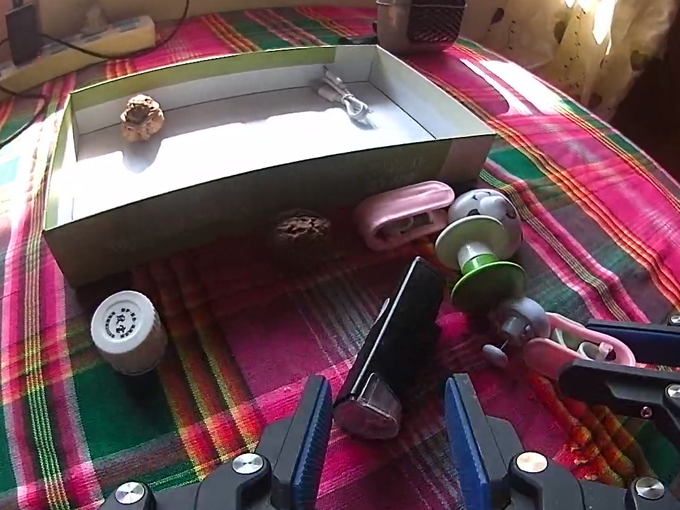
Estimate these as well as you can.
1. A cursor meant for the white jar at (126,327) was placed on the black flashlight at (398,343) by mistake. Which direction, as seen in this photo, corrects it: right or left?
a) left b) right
a
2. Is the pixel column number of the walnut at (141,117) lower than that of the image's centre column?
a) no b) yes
b
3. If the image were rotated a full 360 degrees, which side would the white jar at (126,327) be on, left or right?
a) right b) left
b
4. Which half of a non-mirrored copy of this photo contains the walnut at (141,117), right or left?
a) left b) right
a
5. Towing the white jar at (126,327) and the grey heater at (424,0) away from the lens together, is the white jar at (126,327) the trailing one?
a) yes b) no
a
